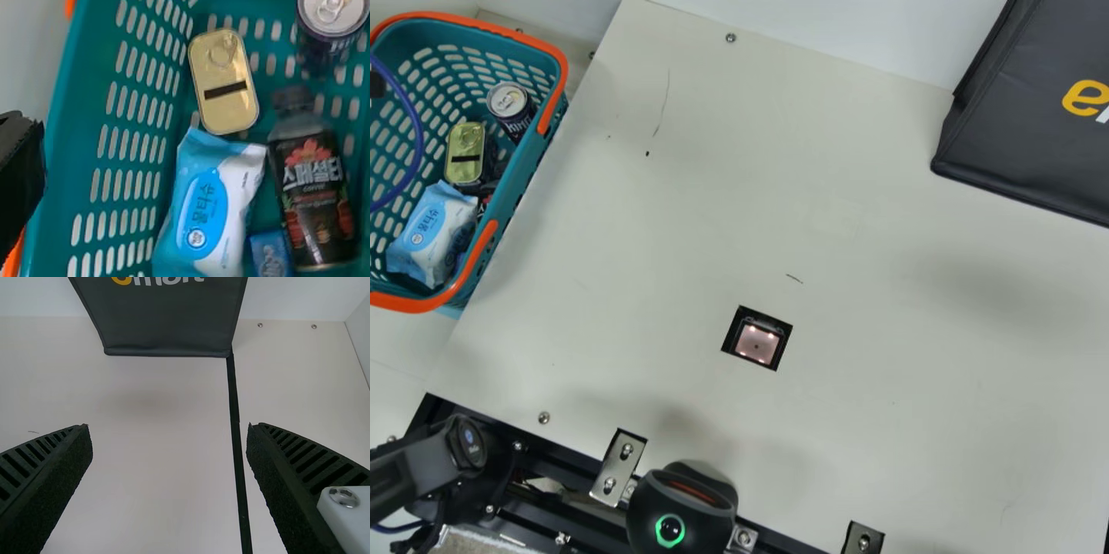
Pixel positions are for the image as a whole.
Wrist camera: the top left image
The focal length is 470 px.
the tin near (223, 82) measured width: 55 mm
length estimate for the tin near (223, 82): 103 mm
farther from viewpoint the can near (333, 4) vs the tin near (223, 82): The tin
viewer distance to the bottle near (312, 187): 410 mm
